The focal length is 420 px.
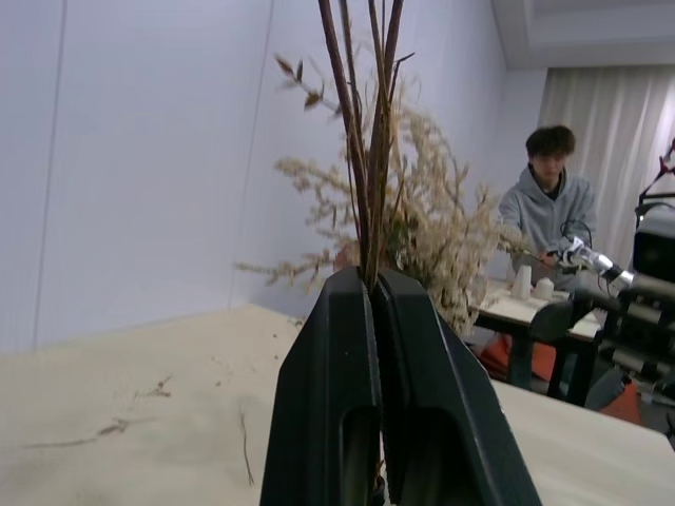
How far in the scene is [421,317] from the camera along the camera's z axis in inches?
2.82

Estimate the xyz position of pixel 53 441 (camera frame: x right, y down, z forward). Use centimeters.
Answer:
(-25.1, 16.5, 36.3)

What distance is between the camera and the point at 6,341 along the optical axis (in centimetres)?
52.8

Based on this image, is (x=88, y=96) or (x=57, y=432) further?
(x=88, y=96)

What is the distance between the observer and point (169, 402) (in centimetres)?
46.3

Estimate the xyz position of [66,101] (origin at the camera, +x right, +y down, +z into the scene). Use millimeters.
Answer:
(-346, -196, 525)

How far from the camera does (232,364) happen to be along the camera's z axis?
0.596 m

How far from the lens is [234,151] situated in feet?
2.527

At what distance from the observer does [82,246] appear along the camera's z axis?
0.583m

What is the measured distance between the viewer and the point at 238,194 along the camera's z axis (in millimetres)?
801

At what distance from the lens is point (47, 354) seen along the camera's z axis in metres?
0.515

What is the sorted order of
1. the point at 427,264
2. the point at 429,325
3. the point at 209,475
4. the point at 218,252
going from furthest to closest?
1. the point at 218,252
2. the point at 209,475
3. the point at 427,264
4. the point at 429,325

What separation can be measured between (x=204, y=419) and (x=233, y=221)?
0.435m

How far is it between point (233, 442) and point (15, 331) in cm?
35.1

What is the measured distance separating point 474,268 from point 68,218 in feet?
1.786

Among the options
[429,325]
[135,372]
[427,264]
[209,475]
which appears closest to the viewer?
[429,325]

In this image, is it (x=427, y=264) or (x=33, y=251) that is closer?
(x=427, y=264)

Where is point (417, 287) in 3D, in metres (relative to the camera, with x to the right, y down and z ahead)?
(0.015, 0.006, 0.081)

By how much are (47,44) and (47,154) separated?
0.427ft

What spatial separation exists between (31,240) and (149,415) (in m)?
0.291

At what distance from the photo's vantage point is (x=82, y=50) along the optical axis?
52.5 cm

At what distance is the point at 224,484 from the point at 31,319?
0.386 meters

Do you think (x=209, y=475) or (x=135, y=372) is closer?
(x=209, y=475)
